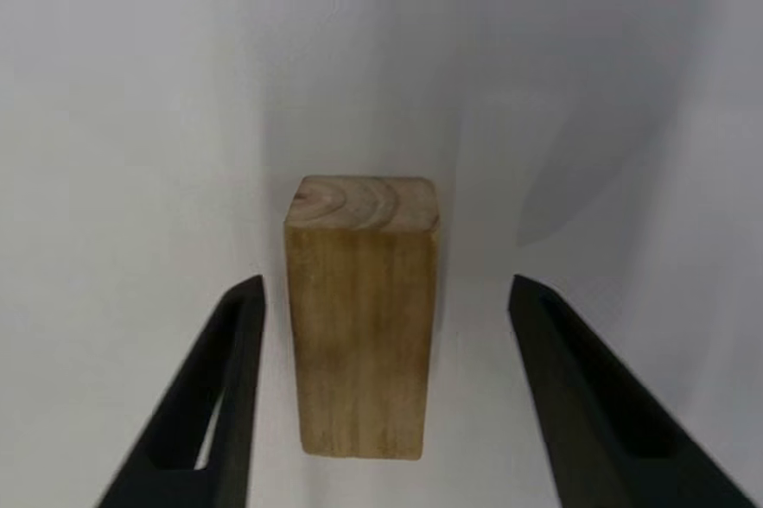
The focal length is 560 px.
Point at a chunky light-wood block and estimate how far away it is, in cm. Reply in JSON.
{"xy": [363, 219], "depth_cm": 10.5}
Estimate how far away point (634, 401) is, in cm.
9.3
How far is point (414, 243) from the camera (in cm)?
10.0
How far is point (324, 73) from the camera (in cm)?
11.5
